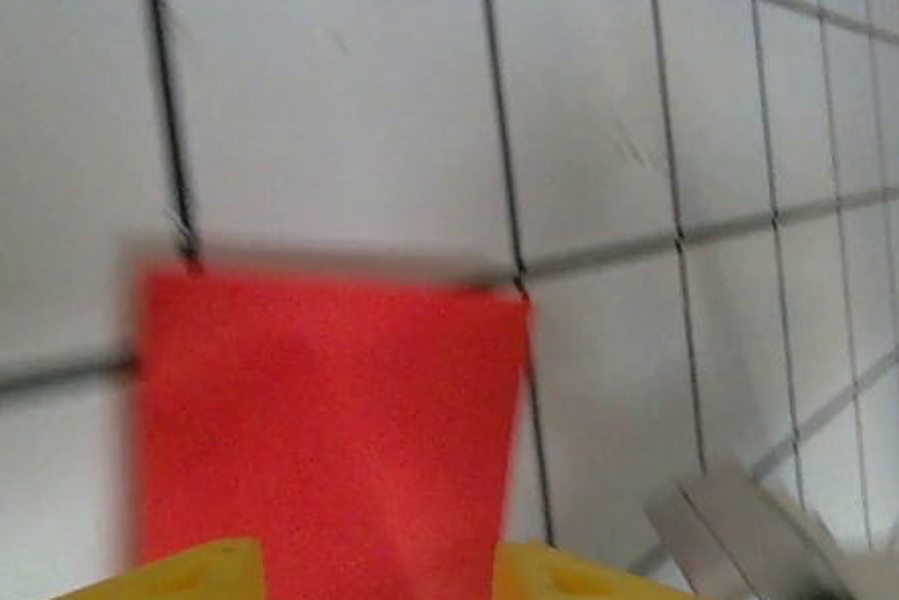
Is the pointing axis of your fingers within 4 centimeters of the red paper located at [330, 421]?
yes

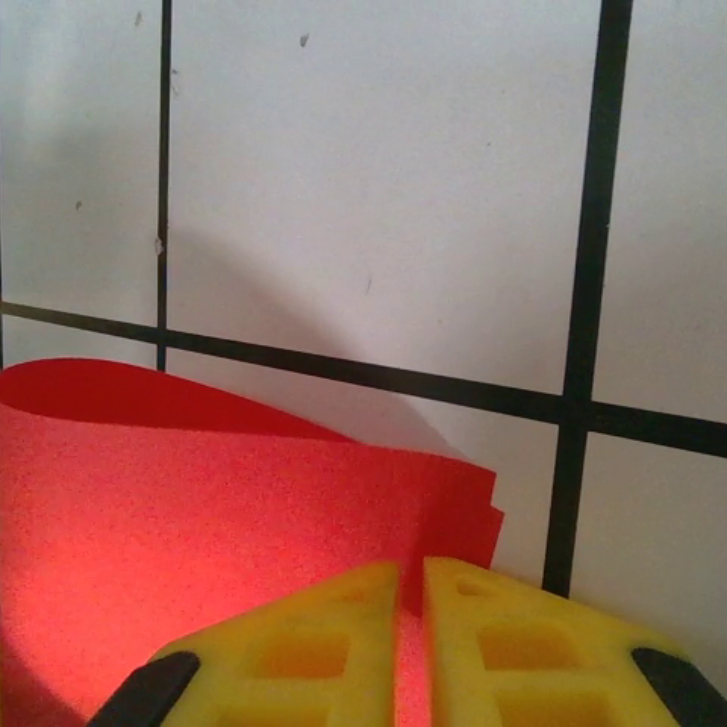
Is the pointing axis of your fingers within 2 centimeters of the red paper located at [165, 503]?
no

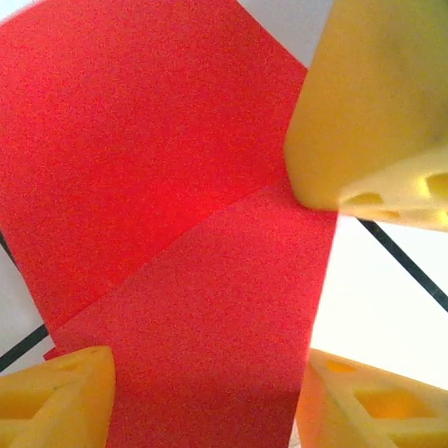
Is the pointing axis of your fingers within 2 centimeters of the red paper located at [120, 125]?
no

